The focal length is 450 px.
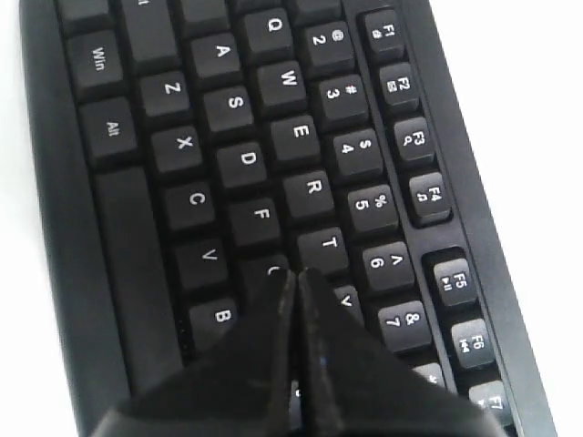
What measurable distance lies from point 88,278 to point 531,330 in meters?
0.155

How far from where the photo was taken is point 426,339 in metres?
0.139

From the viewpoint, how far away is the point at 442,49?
15.4cm

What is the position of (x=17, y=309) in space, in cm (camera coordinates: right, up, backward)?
(-9.3, -3.8, -15.5)

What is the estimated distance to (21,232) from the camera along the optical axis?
15.8 centimetres

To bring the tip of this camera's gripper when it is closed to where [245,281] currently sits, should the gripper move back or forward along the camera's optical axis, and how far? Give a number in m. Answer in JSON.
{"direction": "forward", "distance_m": 0.020}

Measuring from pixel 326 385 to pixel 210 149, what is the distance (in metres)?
0.099

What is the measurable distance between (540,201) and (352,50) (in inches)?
3.64

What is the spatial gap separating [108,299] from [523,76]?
17.3 centimetres

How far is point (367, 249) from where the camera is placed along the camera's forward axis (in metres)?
0.142

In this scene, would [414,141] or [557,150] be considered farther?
[557,150]

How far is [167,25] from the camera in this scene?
0.150m

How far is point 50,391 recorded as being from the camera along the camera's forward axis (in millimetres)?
152

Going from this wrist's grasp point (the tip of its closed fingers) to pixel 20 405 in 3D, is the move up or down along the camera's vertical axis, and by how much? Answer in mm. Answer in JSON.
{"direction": "down", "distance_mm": 35}

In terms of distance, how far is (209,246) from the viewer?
14.2 centimetres

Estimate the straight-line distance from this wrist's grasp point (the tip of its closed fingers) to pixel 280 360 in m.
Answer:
0.049

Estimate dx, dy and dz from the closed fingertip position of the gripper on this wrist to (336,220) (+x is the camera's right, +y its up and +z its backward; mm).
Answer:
(13, 27, -26)

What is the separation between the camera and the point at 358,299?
0.462 ft

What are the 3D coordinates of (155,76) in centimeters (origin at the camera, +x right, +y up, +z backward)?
(-4.4, 4.1, -14.8)

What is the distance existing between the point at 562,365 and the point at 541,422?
0.112ft

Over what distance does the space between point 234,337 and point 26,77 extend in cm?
12.7

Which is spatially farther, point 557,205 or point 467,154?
point 557,205

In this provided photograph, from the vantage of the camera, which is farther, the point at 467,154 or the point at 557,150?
the point at 557,150

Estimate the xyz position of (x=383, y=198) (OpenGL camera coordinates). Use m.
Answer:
(0.030, 0.000, -0.145)

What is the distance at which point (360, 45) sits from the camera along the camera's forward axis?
15.3cm
